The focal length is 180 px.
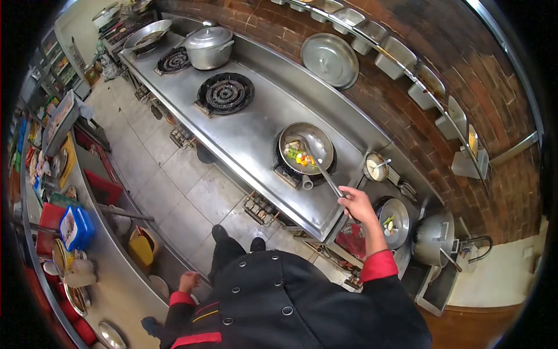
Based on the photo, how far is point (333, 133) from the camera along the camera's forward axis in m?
1.040

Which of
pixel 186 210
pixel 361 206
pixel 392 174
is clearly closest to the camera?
pixel 361 206

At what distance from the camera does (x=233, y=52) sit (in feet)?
3.586

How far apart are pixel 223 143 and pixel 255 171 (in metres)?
0.219

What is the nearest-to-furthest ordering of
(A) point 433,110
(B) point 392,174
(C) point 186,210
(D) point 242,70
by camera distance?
1. (A) point 433,110
2. (B) point 392,174
3. (D) point 242,70
4. (C) point 186,210

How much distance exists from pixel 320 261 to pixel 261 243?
56.5cm

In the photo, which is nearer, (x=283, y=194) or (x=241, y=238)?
(x=283, y=194)

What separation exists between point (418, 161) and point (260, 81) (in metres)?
1.134

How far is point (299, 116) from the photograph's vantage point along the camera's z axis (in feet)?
3.517

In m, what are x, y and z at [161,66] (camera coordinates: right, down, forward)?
(-0.904, -0.818, 0.937)

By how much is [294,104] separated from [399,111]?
63.3cm

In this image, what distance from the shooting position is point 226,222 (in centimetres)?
143.6

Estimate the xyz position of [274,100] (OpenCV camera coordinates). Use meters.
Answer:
(-0.043, -0.481, 1.083)

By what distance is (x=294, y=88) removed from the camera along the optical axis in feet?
3.440

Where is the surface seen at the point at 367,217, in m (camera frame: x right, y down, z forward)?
(0.250, 0.122, 0.466)

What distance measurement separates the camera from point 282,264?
0.380m

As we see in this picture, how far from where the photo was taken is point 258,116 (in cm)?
91.8

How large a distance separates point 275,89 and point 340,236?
3.143 ft

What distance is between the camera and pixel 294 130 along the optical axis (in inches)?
35.28

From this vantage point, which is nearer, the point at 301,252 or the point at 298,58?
the point at 298,58

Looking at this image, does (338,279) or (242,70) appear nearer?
(242,70)

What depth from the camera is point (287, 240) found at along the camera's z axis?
59.94 inches

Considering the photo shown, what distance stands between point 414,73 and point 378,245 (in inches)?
22.34
